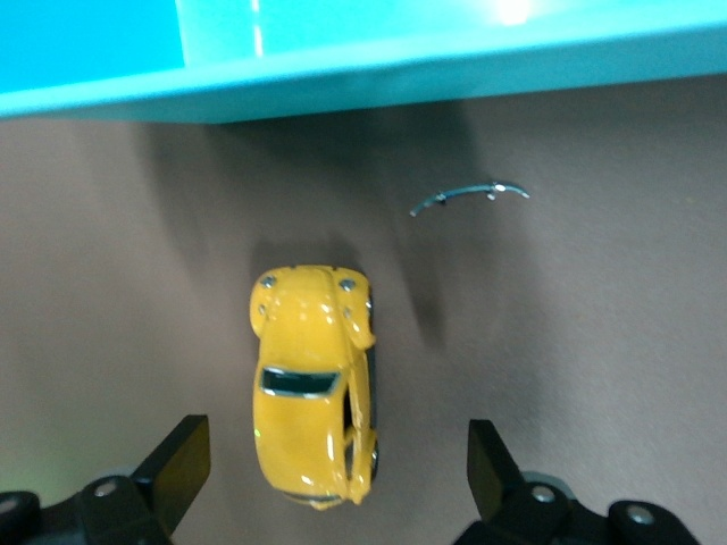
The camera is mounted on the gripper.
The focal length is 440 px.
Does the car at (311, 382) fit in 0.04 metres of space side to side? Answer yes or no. no
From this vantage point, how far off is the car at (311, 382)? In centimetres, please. Looks like 16.5 centimetres.
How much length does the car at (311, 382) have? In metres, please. I make the car at (311, 382) about 0.102 metres.
